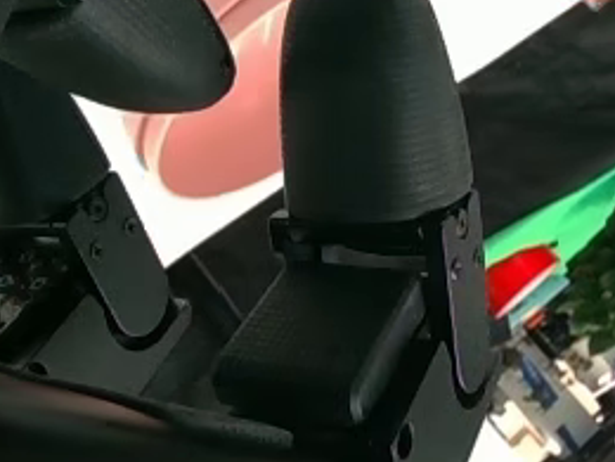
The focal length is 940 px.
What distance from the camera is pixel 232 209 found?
24.89 inches

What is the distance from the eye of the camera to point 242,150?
0.418 meters

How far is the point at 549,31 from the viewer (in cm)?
105.1

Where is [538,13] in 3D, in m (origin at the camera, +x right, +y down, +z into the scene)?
(0.187, -0.176, 0.746)

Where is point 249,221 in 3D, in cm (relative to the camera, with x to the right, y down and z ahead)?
(-5.5, -0.9, 91.5)

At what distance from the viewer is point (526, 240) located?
0.986m

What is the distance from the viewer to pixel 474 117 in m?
1.010

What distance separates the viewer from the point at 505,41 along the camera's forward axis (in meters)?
0.739

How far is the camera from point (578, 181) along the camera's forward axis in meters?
0.981

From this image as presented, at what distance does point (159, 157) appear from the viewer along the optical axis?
0.373m

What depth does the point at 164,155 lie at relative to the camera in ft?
1.231
